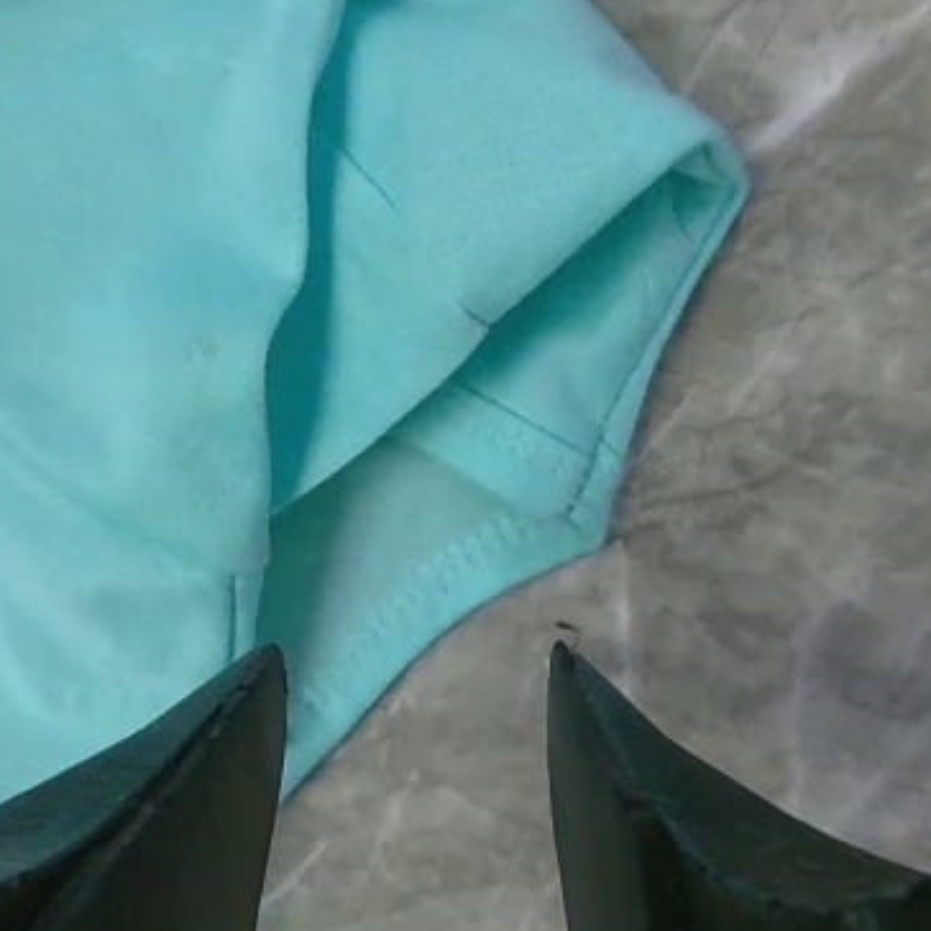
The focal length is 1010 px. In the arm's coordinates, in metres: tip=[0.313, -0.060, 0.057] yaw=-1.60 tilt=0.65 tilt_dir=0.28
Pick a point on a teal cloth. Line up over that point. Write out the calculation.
Teal cloth: at (111, 313)
Going straight down, the gripper lands at: (482, 579)
Error right in the picture ≈ -0.064 m
Error up in the picture ≈ 0.051 m
Picture right, in the arm's axes = (cos(yaw), sin(yaw)) = (cos(-1.60), sin(-1.60)) = (-0.029, -1.000)
Picture up, in the arm's axes = (-sin(yaw), cos(yaw)) = (1.000, -0.029)
Move = error right × picture right + error up × picture up = -0.064 × (-0.029, -1.000) + 0.051 × (1.000, -0.029) = (0.053, 0.063) m
New position = tip + move = (0.313, -0.060) + (0.053, 0.063) = (0.366, 0.003) m
Distance to move = √(0.053² + 0.063²) = 0.082 m
Lined up to begin with (within 0.02 m)? 0.082 ≥ 0.02, so no
